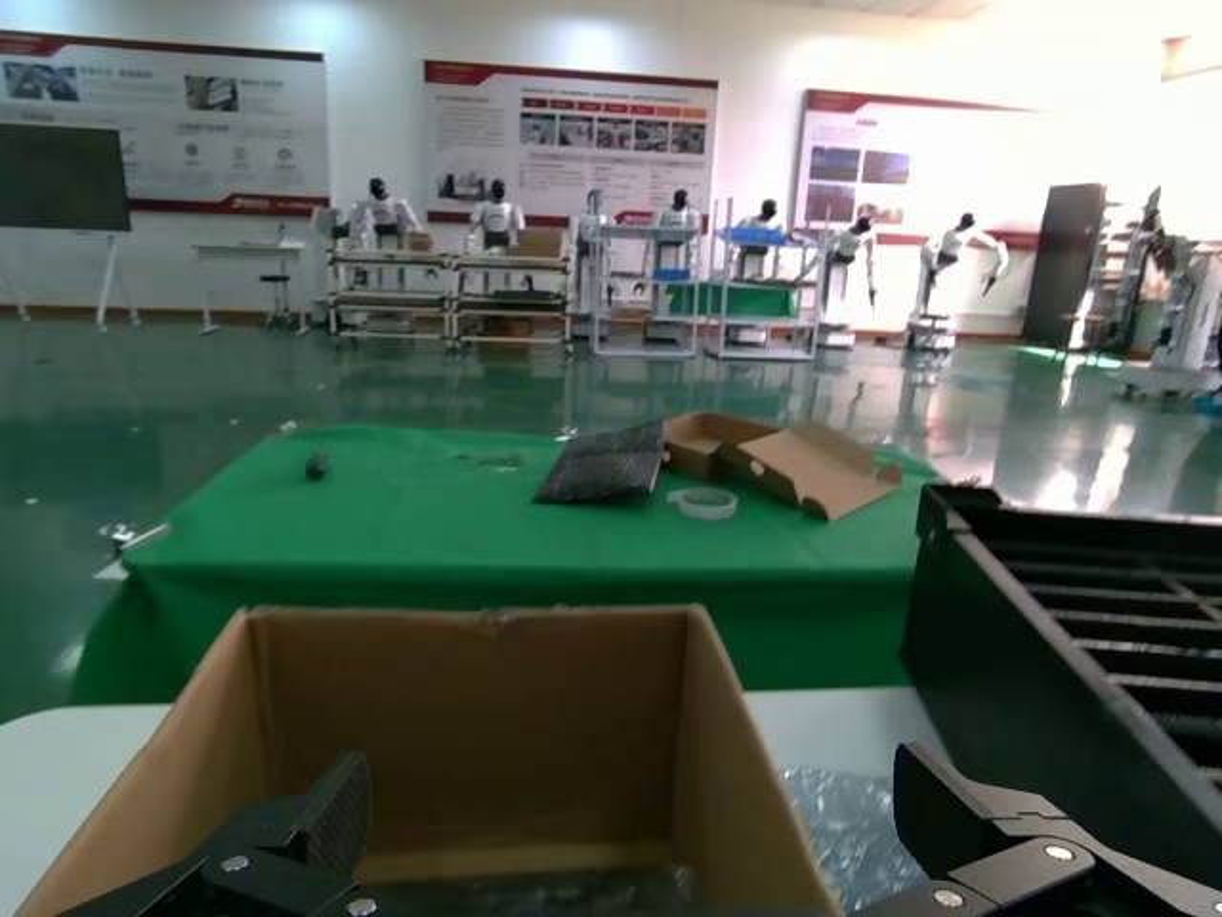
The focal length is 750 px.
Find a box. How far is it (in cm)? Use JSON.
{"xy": [812, 467], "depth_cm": 118.8}
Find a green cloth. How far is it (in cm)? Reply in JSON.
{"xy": [422, 516], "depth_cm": 100.5}
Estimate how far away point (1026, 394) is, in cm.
594.4
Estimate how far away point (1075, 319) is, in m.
7.346
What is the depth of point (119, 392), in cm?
494.2
